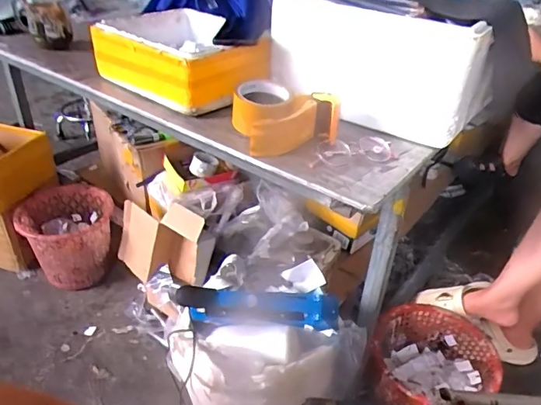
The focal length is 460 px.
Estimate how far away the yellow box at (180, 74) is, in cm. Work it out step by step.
Edges: (95, 63), (268, 75)
Actual span ≈ 32.3 cm
Span in pixels = sqrt((268 - 95)^2 + (75 - 63)^2) = 173 px
Depth = focal length * actual span / span in pixels = 460 * 32.3 / 173 = 85.9 cm
